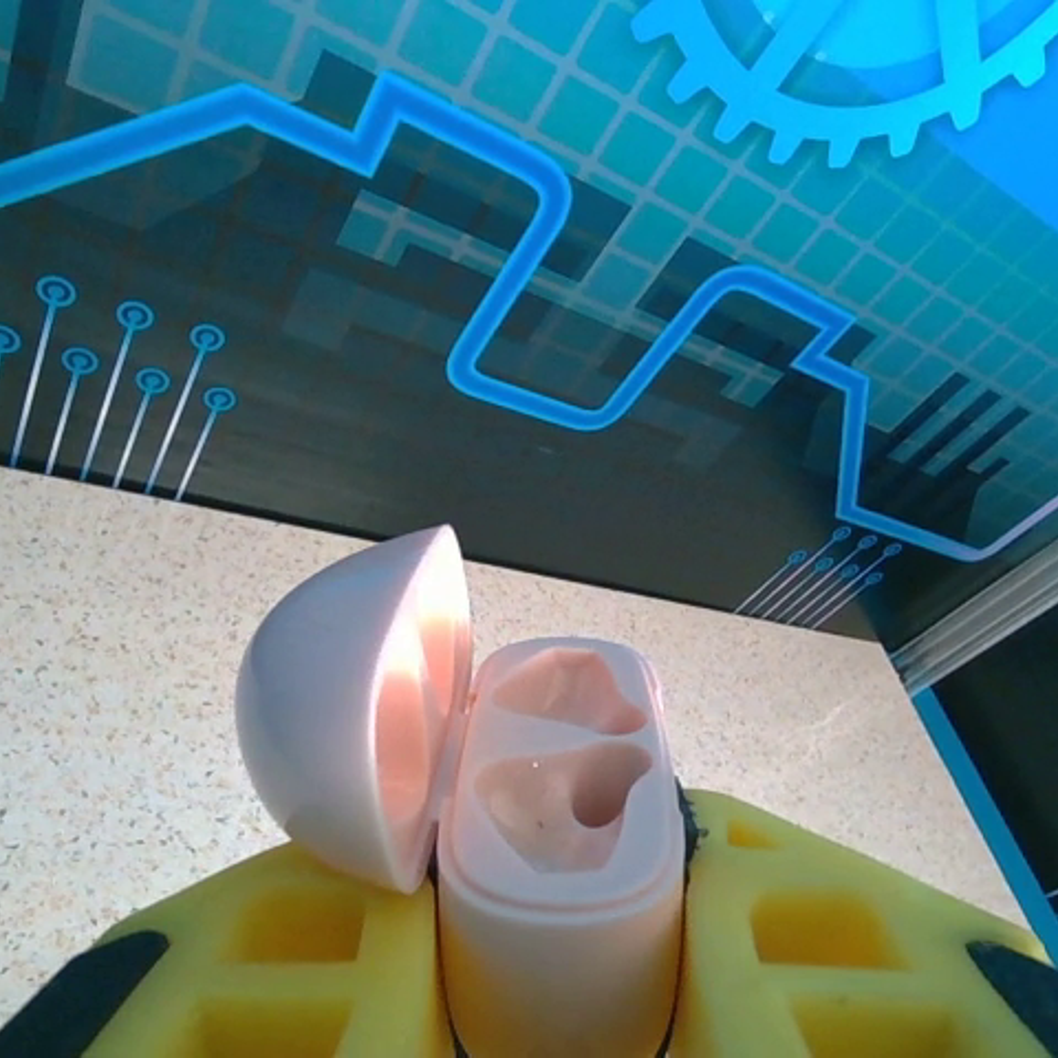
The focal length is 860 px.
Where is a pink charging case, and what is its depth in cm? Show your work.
Position in the image: (563, 871)
Edge pixels: (321, 572), (673, 997)
Apparent size = √((673 − 321)² + (997 − 572)²) = 552 px
True size ≈ 4.6 cm
Depth = focal length × true size ÷ apparent size = 860 × 4.6 ÷ 552 = 7.2 cm
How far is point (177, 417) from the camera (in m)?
0.50
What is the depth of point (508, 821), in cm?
7.5
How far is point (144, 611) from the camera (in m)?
0.48
